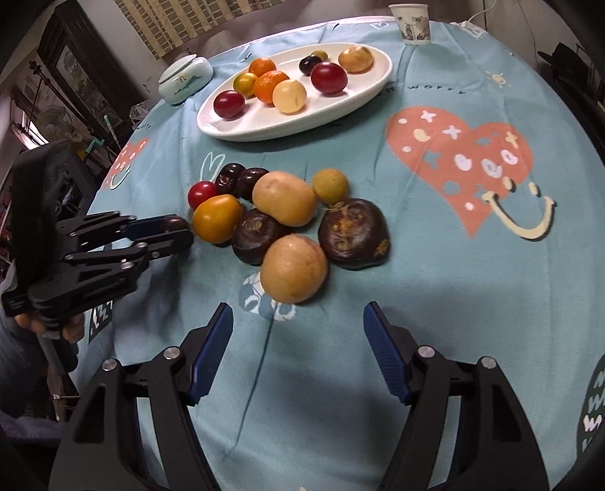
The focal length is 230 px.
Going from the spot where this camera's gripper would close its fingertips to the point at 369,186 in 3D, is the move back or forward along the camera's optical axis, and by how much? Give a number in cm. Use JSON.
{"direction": "forward", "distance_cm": 3.5}

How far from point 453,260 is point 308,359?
11.1 centimetres

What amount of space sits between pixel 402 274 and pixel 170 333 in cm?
18.6

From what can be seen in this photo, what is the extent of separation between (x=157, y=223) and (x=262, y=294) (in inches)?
4.51

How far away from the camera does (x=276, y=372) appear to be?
13.2 centimetres

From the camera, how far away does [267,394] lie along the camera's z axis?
12.7cm

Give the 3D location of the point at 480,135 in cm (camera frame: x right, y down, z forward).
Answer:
(16.7, -10.3, 14.8)

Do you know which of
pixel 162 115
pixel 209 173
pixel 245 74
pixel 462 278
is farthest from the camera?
pixel 162 115

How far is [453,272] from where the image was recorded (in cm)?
12.3

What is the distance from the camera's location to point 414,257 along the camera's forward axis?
0.136 metres

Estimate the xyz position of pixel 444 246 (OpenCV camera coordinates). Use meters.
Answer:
(0.094, 0.000, 0.131)

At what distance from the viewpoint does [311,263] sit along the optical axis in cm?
12.4

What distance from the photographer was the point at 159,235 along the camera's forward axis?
161mm

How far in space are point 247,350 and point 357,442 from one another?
0.095 metres

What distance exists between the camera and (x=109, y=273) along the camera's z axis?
0.104 m

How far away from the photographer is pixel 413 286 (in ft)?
0.425

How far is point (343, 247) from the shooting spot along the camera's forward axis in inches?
5.19

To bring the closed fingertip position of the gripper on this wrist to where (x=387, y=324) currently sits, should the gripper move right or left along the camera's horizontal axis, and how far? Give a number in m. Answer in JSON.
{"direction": "right", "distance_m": 0.037}

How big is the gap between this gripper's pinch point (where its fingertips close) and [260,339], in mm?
41

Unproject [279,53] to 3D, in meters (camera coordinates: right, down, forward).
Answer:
(-0.033, -0.322, 0.286)

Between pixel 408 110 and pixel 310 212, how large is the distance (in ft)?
0.503

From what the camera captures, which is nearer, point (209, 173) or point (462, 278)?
point (462, 278)

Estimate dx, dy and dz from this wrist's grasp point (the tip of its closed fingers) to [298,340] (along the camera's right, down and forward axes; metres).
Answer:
(-0.002, 0.022, 0.009)

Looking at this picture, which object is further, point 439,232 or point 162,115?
point 162,115

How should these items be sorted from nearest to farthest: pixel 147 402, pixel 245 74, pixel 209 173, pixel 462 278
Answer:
pixel 462 278
pixel 147 402
pixel 209 173
pixel 245 74

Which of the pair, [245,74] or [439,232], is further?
[245,74]

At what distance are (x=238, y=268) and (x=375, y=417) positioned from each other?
14.2 cm
